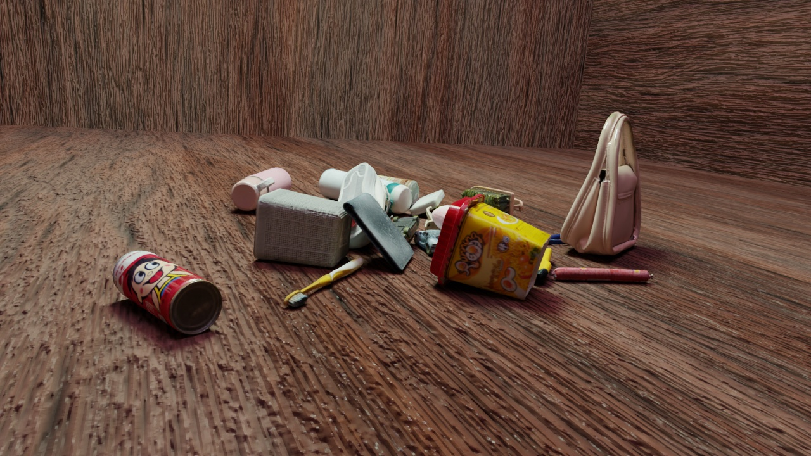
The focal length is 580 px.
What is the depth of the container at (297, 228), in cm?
81.3
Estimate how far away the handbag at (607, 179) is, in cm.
98.3
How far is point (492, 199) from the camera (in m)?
1.19
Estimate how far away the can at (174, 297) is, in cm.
58.4
